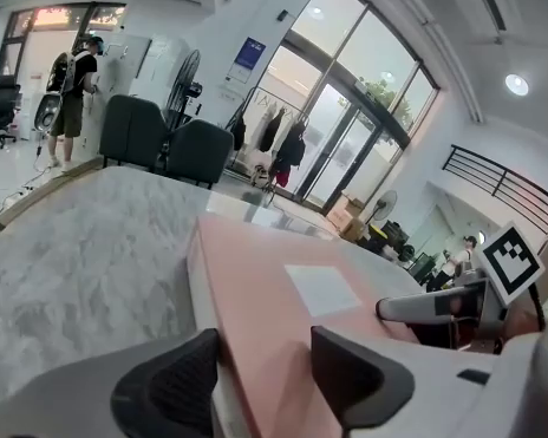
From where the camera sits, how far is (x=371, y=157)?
12.060 ft

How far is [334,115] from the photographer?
3.11m

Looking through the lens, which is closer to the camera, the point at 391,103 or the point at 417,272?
the point at 391,103

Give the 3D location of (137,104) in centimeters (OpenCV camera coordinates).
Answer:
(-72.0, -65.0, 74.9)

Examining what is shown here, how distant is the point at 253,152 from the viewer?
2935 mm

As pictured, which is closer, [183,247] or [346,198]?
[183,247]

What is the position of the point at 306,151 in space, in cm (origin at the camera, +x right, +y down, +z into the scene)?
(62.3, -129.7, 336.7)

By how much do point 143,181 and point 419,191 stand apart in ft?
18.69

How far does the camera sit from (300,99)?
2833 millimetres

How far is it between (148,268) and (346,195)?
12.920 feet

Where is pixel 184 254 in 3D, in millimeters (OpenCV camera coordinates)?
(-101, 39, 185)

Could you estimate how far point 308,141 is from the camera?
3271 mm

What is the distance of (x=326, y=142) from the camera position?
3.34 m

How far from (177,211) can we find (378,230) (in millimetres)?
4081

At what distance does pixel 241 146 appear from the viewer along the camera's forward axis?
2.68 m

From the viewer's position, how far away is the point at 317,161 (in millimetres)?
3492

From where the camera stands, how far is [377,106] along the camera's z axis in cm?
309.0

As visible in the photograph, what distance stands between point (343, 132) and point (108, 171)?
383.5 cm

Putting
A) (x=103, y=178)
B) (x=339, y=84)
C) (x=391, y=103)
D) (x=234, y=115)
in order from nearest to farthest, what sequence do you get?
(x=103, y=178)
(x=234, y=115)
(x=339, y=84)
(x=391, y=103)

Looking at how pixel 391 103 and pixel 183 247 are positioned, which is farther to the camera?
pixel 391 103

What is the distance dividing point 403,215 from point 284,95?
13.892 feet

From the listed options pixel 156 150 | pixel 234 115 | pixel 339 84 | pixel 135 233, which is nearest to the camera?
pixel 135 233

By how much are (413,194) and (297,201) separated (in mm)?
3221
